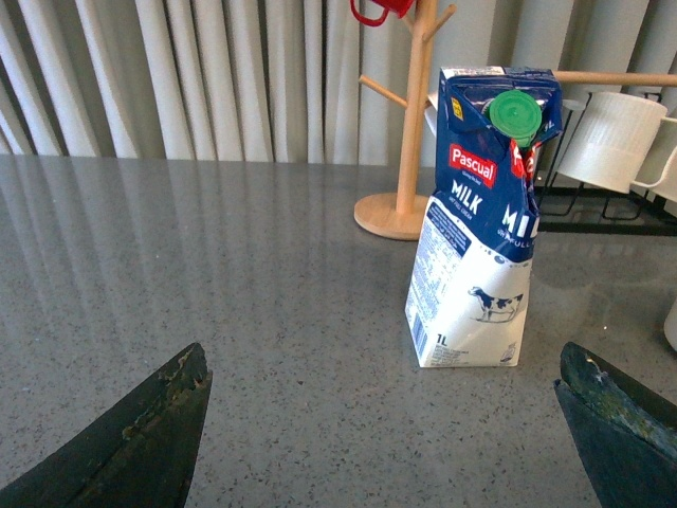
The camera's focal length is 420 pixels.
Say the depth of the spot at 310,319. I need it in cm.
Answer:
36.5 centimeters.
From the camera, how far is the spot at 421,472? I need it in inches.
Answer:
9.5 inches.
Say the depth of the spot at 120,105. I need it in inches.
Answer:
28.0 inches.
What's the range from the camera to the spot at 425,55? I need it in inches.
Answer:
17.3 inches.
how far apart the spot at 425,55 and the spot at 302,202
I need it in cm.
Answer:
25.3 centimeters.
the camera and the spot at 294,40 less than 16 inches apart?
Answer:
No.
